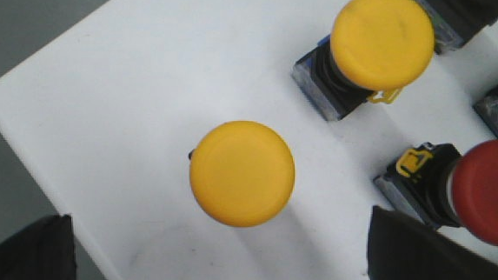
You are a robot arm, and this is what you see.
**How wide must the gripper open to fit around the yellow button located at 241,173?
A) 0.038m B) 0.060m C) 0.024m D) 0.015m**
A

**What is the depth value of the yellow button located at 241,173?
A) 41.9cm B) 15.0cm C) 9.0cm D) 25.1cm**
B

